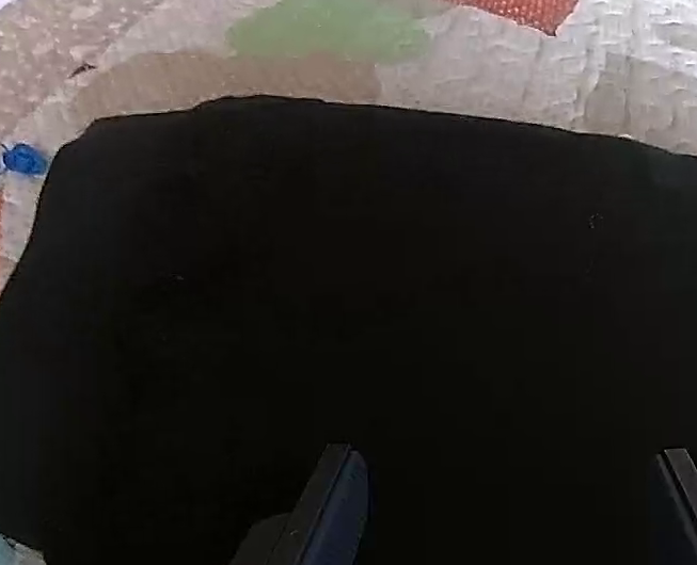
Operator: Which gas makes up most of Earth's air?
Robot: Nitrogen makes up most of Earth's air.
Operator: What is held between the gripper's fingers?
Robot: Nothing that can be seen.
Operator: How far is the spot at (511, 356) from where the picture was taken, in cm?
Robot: ~15.1 cm
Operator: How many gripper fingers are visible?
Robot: Two gripper fingers are visible.
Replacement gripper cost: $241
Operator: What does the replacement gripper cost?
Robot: The replacement gripper costs $241.
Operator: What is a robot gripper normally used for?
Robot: A robot gripper is used for grasping and moving objects.
